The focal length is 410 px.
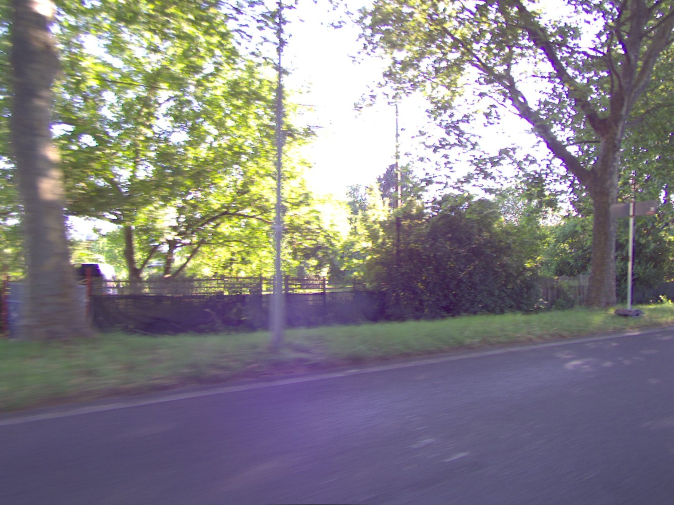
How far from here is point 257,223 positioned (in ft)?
59.5

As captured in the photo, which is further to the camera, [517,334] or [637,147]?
[637,147]

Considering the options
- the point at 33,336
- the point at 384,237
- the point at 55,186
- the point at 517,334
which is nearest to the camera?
the point at 55,186

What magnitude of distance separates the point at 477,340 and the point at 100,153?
1299cm

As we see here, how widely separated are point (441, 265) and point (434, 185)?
516 cm

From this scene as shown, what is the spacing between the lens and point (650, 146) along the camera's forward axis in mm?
16676

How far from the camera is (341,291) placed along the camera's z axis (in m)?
16.3

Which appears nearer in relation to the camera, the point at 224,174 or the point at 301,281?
the point at 224,174

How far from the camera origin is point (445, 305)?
1848cm

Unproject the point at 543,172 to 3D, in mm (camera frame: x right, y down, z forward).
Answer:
(7797, -2896, 16075)

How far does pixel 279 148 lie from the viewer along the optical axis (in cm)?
591

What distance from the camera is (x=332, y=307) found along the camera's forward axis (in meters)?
16.1

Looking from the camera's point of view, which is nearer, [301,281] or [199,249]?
[301,281]

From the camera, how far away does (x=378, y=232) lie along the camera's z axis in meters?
17.4

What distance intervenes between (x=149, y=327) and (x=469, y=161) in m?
11.7

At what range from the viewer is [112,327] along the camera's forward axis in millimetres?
12190

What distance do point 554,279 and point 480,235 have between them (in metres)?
8.65

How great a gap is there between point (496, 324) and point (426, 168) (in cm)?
696

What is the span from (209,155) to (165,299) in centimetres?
463

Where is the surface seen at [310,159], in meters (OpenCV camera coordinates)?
(-0.82, -2.72, 12.65)

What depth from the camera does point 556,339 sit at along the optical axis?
25.7 ft

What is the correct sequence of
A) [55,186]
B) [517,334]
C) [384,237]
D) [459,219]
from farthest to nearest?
[384,237]
[459,219]
[517,334]
[55,186]

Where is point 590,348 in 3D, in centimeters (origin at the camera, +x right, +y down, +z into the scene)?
(423, 154, 712)
